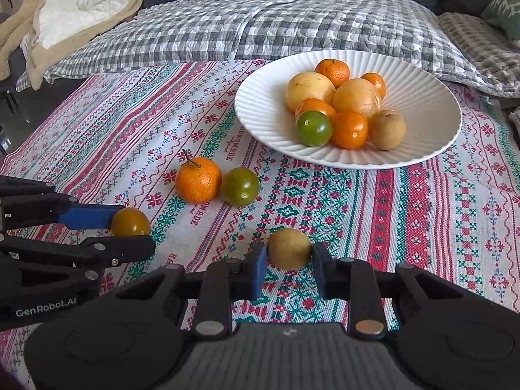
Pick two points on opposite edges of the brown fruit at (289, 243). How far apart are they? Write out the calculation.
Physical size: about 2.3 cm
Edges: (289, 228), (289, 270)
Size in pixels = 270 - 228 = 42 px
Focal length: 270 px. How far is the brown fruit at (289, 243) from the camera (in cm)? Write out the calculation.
Depth = focal length * physical size / size in pixels = 270 * 2.3 / 42 = 14.8 cm
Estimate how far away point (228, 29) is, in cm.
37.2
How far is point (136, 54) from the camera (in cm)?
42.6
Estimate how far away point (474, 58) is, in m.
0.349
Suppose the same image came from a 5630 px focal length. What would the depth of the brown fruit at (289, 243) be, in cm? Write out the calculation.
Depth = focal length * physical size / size in pixels = 5630 * 2.3 / 42 = 308.3 cm
